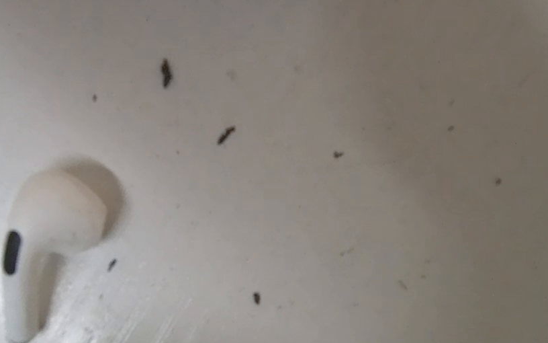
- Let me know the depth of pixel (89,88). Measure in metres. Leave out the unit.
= 0.086
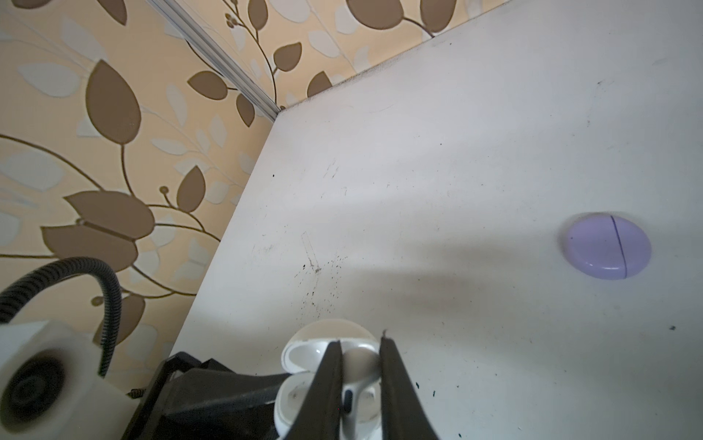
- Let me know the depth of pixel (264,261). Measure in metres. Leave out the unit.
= 0.458
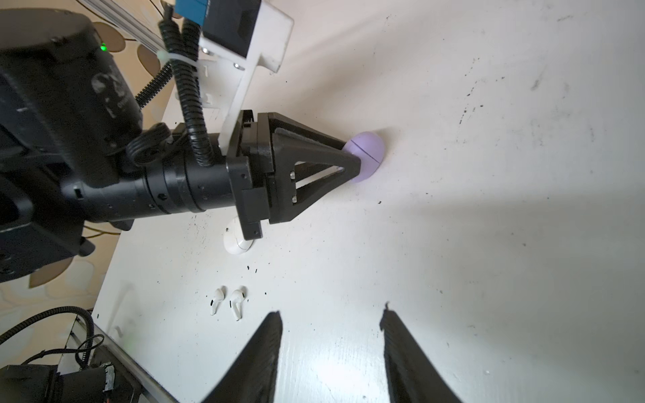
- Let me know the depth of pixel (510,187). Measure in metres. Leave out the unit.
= 0.171
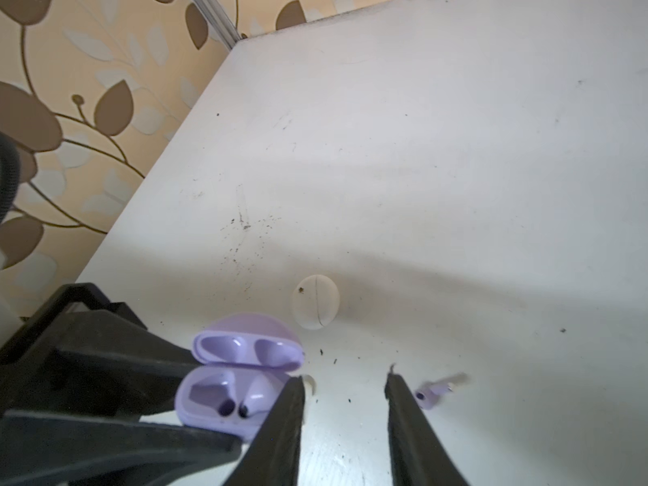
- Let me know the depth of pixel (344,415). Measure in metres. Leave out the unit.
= 0.227
